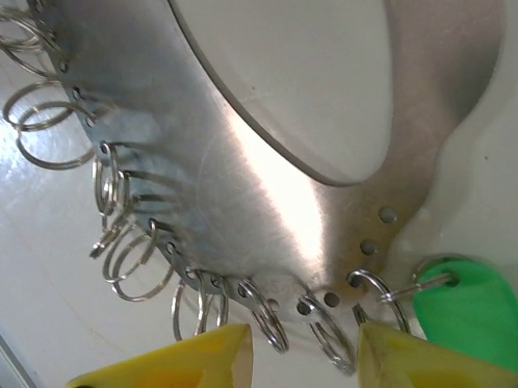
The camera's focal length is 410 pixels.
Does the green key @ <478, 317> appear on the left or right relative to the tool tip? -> right
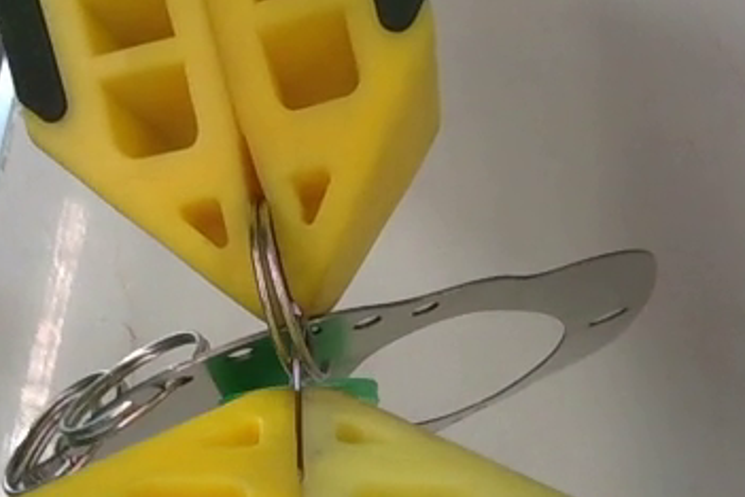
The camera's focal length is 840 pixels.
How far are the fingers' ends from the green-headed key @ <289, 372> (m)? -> 0.008
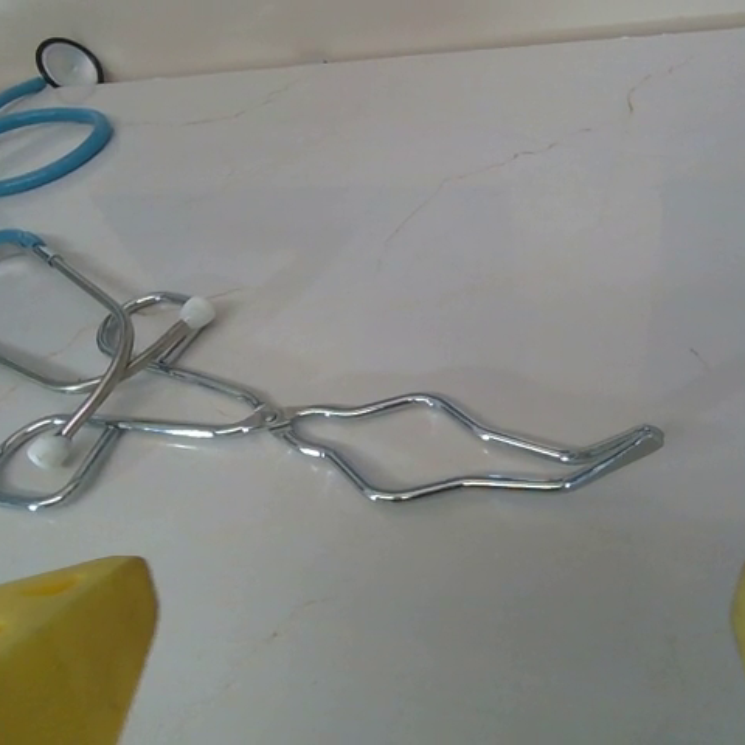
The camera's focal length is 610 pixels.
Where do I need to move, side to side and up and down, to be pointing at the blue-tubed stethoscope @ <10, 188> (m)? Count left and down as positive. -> +0.255, -0.009
